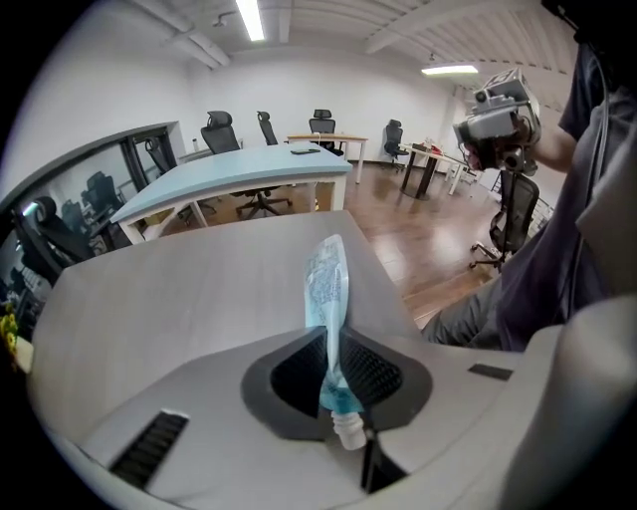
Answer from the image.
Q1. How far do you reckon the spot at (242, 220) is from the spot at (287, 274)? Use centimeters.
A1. 163 cm

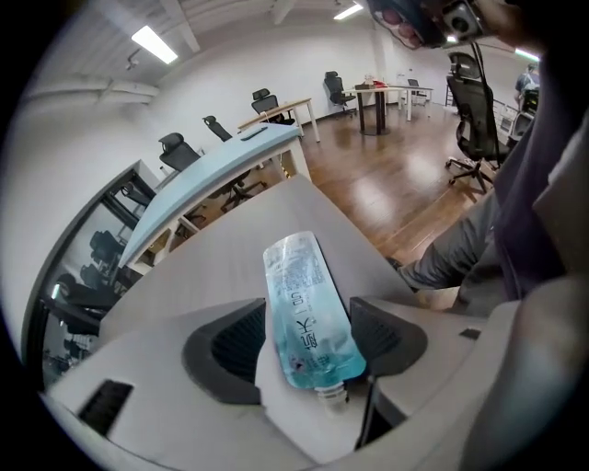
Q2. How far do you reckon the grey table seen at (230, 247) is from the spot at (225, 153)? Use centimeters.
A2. 64 cm

